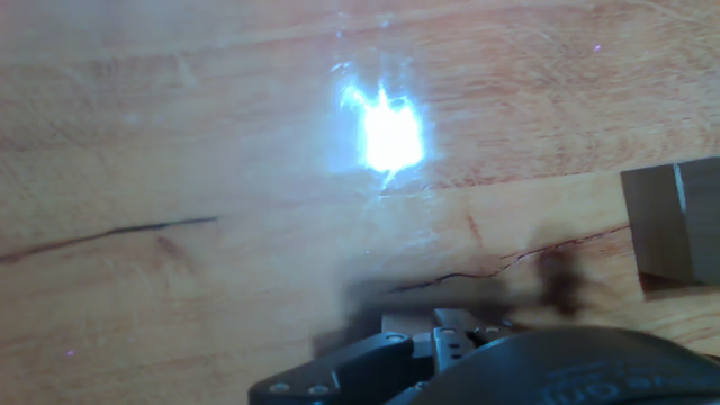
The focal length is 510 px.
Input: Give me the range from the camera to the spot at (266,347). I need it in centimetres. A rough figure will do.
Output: Roughly 31 cm.
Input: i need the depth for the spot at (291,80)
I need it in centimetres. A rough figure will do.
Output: 31 cm, roughly.
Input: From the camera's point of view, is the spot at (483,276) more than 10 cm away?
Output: yes
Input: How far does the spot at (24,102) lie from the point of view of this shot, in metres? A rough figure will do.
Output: The camera is 0.31 m from the spot at (24,102).
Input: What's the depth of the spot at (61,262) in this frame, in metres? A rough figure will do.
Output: Close to 0.31 m.
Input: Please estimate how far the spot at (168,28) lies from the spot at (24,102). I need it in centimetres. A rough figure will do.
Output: ~10 cm
